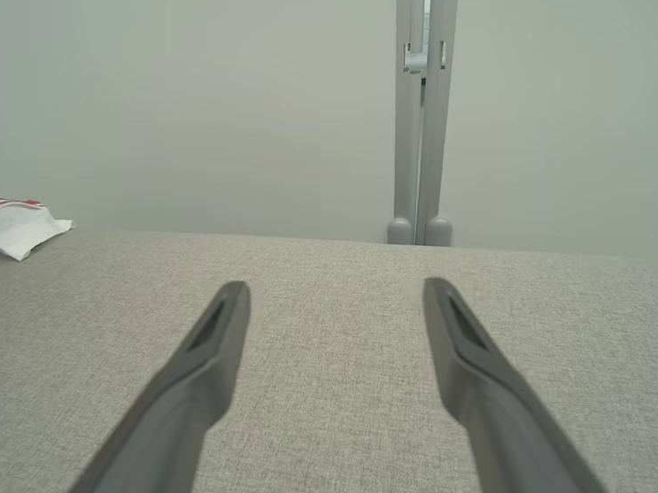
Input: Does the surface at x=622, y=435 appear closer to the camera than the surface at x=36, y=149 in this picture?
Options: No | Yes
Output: Yes
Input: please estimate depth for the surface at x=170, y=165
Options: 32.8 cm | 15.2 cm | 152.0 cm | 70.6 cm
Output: 70.6 cm
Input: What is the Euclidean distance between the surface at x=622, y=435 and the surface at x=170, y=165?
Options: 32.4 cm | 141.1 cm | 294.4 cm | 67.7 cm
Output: 67.7 cm
